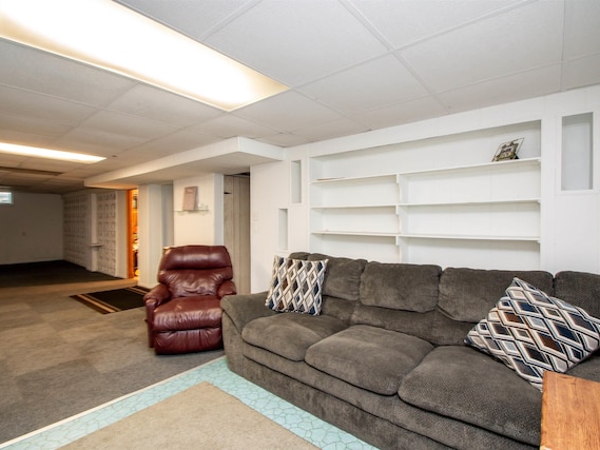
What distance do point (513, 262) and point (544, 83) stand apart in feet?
4.59

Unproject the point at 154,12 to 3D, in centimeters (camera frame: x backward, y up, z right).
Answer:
(-141, 97, -66)

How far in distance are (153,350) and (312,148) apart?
110 inches

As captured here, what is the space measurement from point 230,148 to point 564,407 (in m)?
3.35

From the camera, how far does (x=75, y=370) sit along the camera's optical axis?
9.31ft

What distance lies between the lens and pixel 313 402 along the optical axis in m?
2.07

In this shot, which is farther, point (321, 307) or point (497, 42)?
point (321, 307)

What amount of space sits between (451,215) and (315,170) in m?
1.65

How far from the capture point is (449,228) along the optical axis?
2.84 m

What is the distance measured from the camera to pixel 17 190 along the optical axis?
9.28 m

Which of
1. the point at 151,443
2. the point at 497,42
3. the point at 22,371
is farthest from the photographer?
the point at 22,371

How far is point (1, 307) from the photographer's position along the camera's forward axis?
198 inches

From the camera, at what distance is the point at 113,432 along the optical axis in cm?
198

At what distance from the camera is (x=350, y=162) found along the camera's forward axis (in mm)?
3589

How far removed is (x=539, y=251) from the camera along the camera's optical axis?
2.40 metres

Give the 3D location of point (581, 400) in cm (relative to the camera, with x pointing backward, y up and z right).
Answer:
(-94, -57, 91)

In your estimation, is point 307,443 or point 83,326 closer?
point 307,443

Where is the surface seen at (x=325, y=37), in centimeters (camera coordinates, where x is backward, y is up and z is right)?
(-157, 97, 13)

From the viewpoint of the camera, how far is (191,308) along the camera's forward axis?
3.18 meters

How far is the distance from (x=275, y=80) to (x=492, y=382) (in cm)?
220

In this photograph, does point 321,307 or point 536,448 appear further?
point 321,307

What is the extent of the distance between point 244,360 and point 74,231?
9.75 m

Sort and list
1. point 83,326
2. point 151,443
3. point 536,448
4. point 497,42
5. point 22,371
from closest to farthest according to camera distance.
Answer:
1. point 536,448
2. point 497,42
3. point 151,443
4. point 22,371
5. point 83,326
